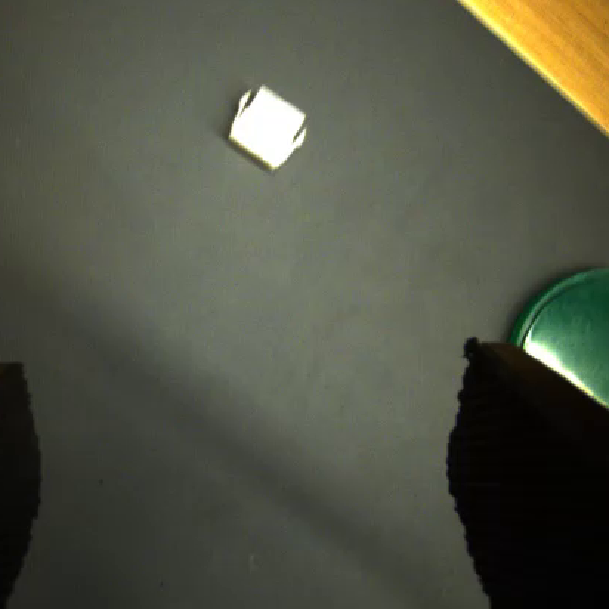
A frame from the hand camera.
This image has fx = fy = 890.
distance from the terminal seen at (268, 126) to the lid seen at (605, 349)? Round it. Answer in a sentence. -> My estimate is 0.15 meters.
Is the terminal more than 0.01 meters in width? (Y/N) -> Y
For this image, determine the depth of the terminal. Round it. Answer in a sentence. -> The terminal sits about 0.30 meters away.
